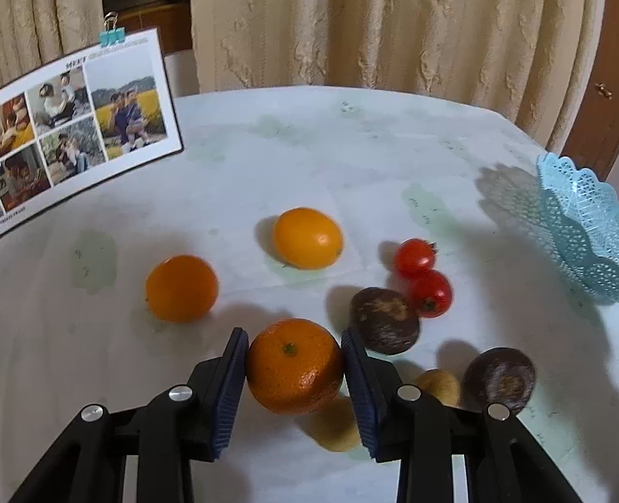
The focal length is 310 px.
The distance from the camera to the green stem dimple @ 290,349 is 104 mm.
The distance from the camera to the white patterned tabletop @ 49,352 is 133 mm.
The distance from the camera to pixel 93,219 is 216 mm.
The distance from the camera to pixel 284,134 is 322 mm.
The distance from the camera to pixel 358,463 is 118 mm.
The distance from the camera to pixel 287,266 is 197 mm.
